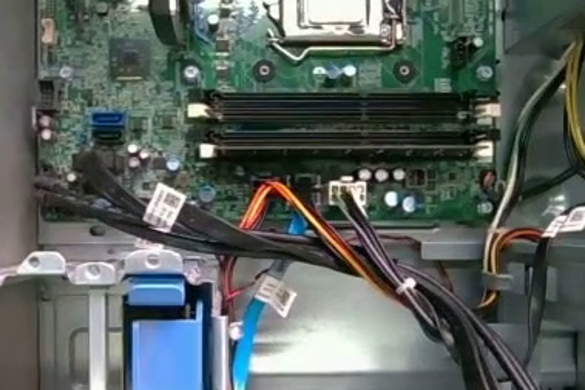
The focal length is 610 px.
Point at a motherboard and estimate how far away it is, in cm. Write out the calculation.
Location: (252, 25)
Edge pixels: (39, 45), (496, 45)
Span in pixels = 496 − 39 = 457 px
Real span ≈ 24.4 cm
Distance = focal length × real span / span in pixels = 610 × 24.4 / 457 = 32.6 cm
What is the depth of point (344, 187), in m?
0.305
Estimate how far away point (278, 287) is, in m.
0.290
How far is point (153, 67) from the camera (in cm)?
32.3
